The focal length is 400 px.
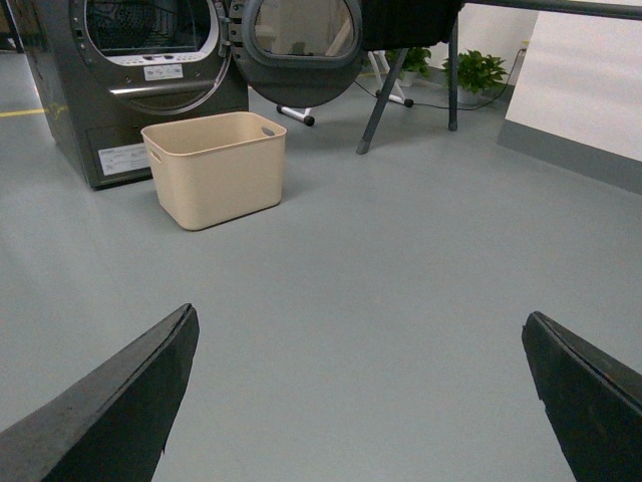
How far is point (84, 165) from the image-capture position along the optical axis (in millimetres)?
1184

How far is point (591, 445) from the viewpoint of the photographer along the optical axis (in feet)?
0.26

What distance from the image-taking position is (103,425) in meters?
0.07

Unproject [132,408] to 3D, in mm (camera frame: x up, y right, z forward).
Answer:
(-29, -34, 73)

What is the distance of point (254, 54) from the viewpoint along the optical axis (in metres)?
1.25

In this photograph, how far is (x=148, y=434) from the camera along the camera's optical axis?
7.9 centimetres

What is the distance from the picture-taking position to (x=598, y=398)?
0.251 ft

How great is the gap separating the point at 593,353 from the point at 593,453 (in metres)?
0.02

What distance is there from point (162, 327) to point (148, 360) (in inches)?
0.45

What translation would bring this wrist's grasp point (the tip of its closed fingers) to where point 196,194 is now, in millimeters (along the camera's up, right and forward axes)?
(158, -339, 967)

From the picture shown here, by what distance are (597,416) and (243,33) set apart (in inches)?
54.25

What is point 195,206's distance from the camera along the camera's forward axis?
1086 millimetres

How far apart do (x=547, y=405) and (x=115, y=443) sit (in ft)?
0.30

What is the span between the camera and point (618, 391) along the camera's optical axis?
7.2 cm

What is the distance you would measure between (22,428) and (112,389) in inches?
0.51

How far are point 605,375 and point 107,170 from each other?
54.30 inches

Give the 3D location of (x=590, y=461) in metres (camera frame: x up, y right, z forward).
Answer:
(-0.042, 0.054, 0.079)

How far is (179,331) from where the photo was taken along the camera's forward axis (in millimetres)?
89

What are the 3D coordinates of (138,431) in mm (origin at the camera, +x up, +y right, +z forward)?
(-35, -34, 76)
